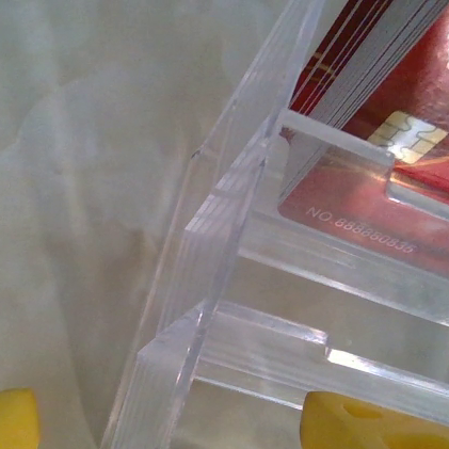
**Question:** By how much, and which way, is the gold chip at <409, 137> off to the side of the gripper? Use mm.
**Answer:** Right 42 mm.

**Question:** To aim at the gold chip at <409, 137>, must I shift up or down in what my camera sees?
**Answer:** Up.

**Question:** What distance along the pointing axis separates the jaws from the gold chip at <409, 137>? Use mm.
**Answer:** 6 mm.

